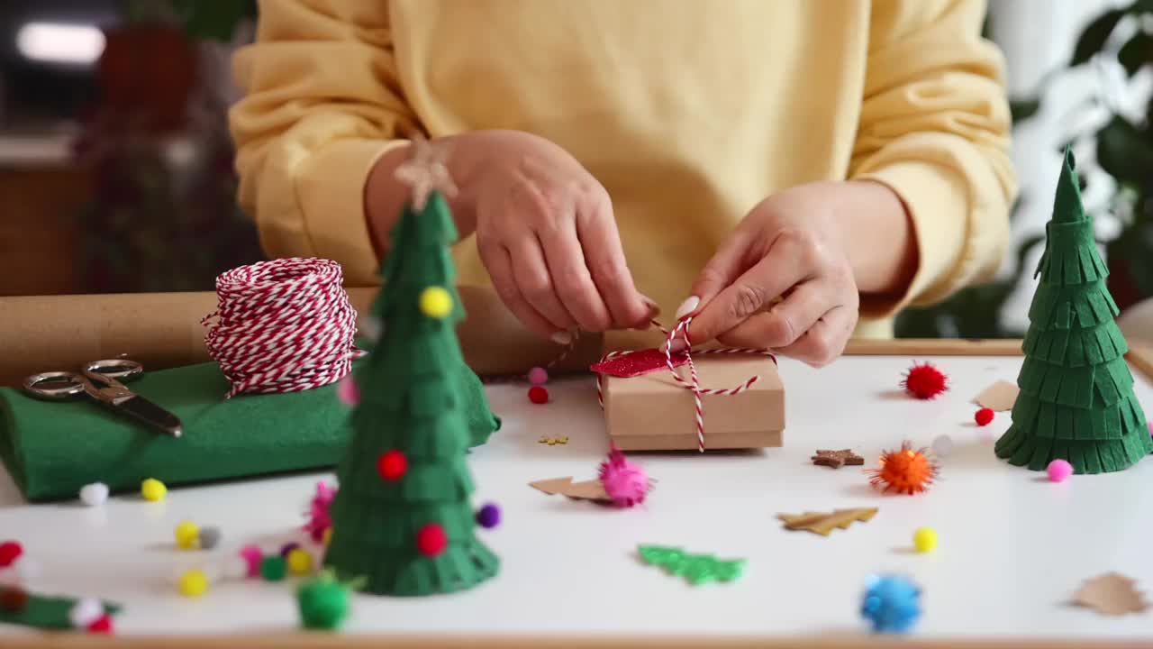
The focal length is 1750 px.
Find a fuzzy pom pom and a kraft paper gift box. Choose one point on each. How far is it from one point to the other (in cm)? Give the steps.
Fuzzy pom pom: pixel (904, 470), depth ~ 82.6 cm
Kraft paper gift box: pixel (675, 406), depth ~ 88.2 cm
Difference in the image plane ~ 10.9 cm
Depth difference = 88.2 - 82.6 = 5.6 cm
Total distance = sqrt(difference in the image plane**2 + depth difference**2) = sqrt(10.9**2 + 5.6**2) = 12.3 cm
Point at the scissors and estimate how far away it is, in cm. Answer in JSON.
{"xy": [105, 390], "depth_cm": 87.2}
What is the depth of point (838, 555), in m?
0.759
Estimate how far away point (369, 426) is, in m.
0.718
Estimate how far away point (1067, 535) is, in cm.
77.8
